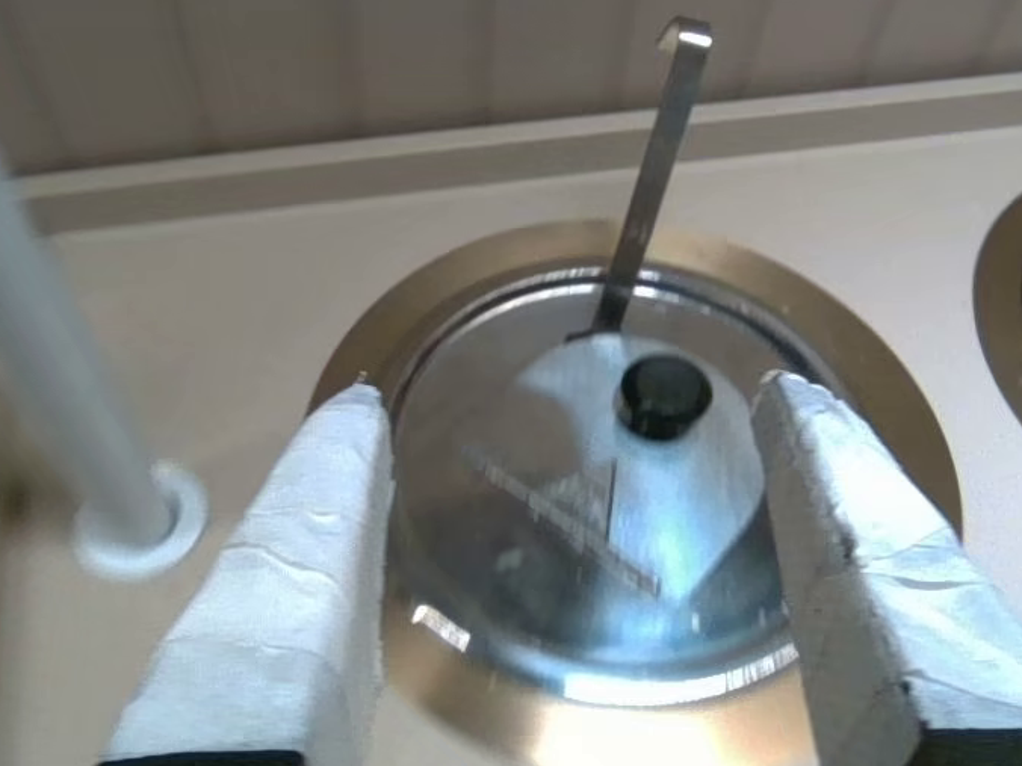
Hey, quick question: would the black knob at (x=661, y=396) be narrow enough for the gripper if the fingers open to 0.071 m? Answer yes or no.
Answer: yes
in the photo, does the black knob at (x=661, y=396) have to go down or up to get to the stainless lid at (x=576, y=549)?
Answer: down
